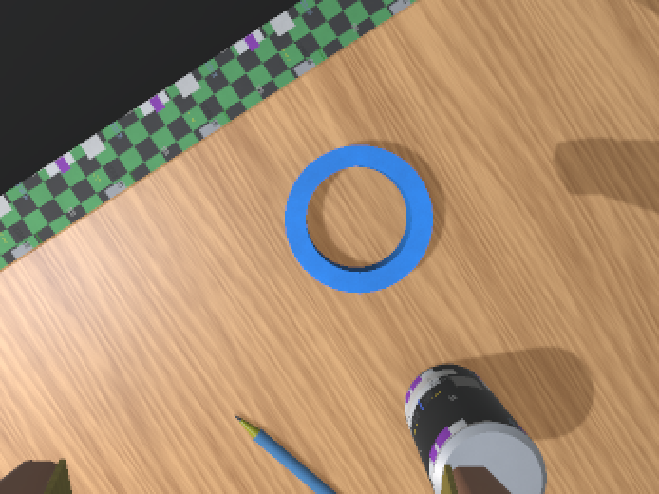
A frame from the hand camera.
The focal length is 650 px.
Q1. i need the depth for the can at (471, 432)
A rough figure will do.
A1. 38 centimetres

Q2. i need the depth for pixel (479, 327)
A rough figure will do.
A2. 50 centimetres

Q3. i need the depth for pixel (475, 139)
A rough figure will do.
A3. 48 centimetres

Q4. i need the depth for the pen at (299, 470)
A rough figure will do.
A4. 50 centimetres

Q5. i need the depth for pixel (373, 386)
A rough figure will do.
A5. 50 centimetres

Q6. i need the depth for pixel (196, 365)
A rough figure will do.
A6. 50 centimetres

